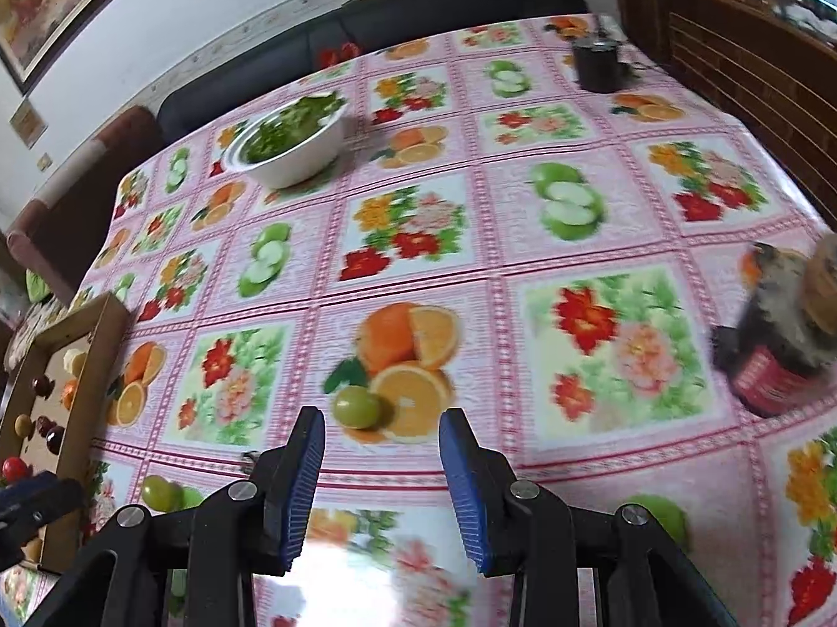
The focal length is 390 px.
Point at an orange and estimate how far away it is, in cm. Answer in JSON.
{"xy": [435, 324], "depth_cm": 22.0}
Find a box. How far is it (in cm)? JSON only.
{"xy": [105, 315], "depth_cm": 33.0}
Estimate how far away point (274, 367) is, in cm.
24.5
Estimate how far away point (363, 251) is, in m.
0.283
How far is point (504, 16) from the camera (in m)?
1.003
